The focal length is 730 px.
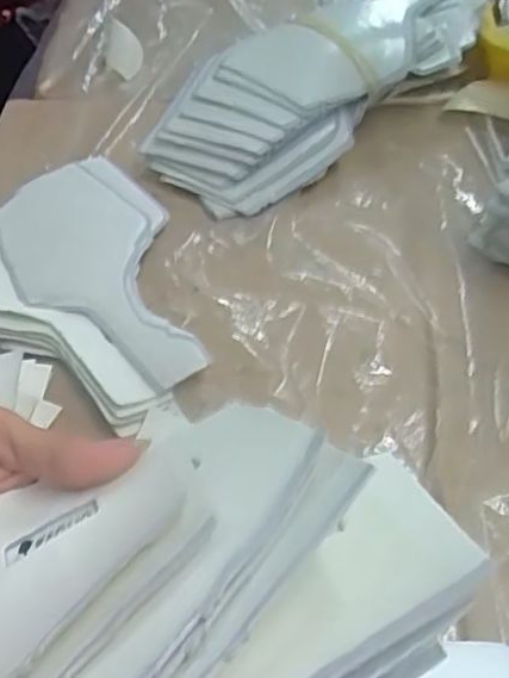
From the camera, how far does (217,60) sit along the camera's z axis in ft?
1.680

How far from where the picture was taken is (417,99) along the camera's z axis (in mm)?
581

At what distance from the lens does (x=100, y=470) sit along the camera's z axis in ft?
0.812

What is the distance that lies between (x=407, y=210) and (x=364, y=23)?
149mm

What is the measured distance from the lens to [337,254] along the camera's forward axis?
18.81 inches

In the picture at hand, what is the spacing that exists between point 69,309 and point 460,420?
22.3 cm

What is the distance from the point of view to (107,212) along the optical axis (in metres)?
0.475

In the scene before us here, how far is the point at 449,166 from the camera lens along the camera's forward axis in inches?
20.75

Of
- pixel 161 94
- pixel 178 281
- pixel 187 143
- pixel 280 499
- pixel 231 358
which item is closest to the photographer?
pixel 280 499

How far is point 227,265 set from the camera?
462mm

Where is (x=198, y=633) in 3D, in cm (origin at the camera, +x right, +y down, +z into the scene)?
(-1.4, 7.2, 17.3)

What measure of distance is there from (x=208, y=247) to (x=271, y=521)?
29.8 cm

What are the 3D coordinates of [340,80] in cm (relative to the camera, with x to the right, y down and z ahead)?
(5.2, -16.7, 51.1)

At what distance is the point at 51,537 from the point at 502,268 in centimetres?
32.9

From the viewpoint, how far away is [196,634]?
173 millimetres

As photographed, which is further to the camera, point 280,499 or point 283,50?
point 283,50

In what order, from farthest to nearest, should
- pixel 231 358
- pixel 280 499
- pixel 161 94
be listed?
1. pixel 161 94
2. pixel 231 358
3. pixel 280 499

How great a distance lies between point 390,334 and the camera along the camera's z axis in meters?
0.435

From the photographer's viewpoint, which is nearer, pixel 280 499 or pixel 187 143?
pixel 280 499

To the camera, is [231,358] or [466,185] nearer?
[231,358]

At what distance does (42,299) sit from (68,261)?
1.27 inches

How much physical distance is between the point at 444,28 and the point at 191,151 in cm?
19.2

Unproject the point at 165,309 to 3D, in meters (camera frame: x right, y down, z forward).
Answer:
(-0.055, -0.017, 0.437)
